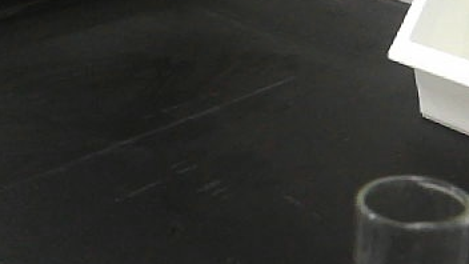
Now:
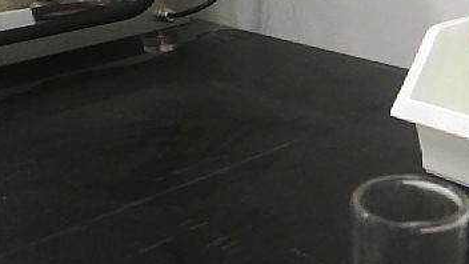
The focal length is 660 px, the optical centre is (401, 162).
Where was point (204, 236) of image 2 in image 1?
[195, 179]
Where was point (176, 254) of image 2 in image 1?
[166, 197]
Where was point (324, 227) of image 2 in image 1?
[318, 173]
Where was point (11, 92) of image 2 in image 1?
out of view
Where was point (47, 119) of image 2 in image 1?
[31, 47]
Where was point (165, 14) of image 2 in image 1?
out of view
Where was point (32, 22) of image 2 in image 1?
out of view
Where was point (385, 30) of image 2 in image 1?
out of view
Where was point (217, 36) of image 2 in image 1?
out of view
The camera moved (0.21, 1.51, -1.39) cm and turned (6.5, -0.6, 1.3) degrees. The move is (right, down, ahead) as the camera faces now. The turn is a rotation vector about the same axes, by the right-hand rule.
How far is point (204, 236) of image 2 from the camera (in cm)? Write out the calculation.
Same point in image 1: (195, 179)
Lens distortion: small
Corrected for the turn = (195, 179) rotated by (-6.5, 0.6, -1.3) degrees = (202, 259)
Shift in y = 259 − 236 = 23 px
Pixels from centre = 259 − 162 = 97 px
Depth = (focal length × move down − pixels from centre × move ahead) ÷ shift = (660 × 1.51 − 97 × (-1.39)) ÷ 23 = (996.6 − (-134.83)) ÷ 23 = 1131.43 ÷ 23 = 49.2 cm
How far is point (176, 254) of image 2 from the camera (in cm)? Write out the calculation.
Same point in image 1: (166, 197)
Lens distortion: small
Corrected for the turn = (166, 197) rotated by (-6.5, 0.6, -1.3) degrees = (172, 278)
Shift in y = 278 − 254 = 24 px
Pixels from centre = 278 − 162 = 116 px
Depth = (focal length × move down − pixels from centre × move ahead) ÷ shift = (660 × 1.51 − 116 × (-1.39)) ÷ 24 = (996.6 − (-161.24)) ÷ 24 = 1157.84 ÷ 24 = 48.2 cm
